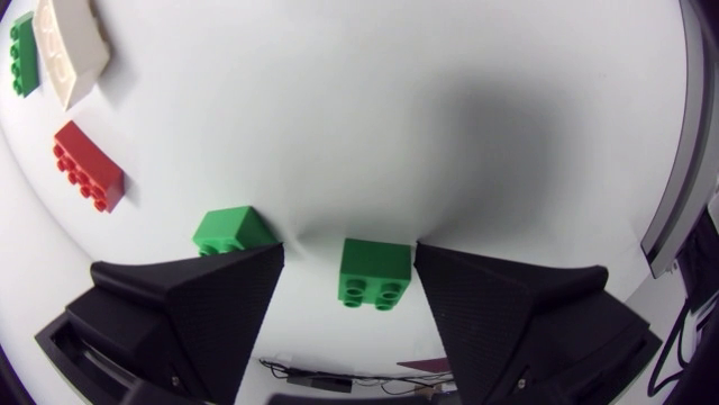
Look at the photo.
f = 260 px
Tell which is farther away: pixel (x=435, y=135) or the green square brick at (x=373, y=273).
green square brick at (x=373, y=273)
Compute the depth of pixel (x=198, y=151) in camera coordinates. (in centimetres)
9.2
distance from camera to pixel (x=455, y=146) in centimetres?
7.8
